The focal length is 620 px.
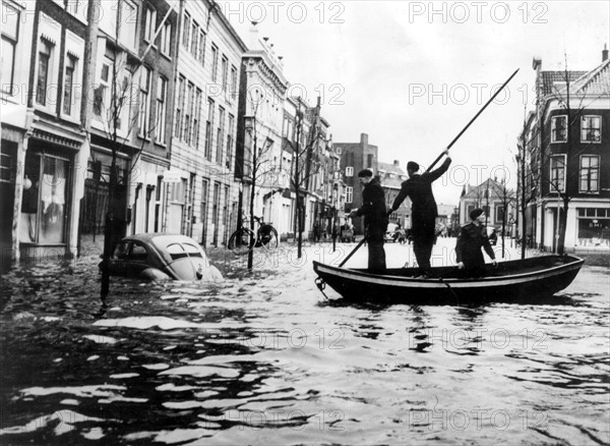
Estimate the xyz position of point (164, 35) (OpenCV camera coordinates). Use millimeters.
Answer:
(-5454, -7265, 23953)

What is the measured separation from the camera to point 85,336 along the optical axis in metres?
7.05

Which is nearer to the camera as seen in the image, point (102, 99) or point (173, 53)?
point (102, 99)

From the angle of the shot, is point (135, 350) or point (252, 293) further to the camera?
point (252, 293)

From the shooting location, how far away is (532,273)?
39.3 ft

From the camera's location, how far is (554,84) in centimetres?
4338

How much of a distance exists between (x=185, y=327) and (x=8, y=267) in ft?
23.3

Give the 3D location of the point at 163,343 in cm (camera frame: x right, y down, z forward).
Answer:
(-159, 135, 691)

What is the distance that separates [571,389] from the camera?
18.9 ft

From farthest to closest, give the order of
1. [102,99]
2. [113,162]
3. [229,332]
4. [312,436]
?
[102,99]
[113,162]
[229,332]
[312,436]

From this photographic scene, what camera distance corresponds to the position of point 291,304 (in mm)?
11094

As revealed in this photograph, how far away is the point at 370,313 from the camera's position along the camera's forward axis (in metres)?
10.4

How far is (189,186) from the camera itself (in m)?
28.6

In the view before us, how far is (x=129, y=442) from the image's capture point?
391 centimetres

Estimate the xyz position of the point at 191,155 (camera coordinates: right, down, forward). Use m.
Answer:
(-5.13, -3.06, 27.98)

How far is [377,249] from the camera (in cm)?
1214

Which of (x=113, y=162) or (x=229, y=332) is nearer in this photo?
(x=229, y=332)

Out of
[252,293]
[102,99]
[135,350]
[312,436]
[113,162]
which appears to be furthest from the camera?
[102,99]

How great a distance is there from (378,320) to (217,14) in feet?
79.4

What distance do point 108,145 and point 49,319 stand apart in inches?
460

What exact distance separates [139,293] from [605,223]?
38.8 m

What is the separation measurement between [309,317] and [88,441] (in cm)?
604

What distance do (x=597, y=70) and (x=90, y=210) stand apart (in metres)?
36.9
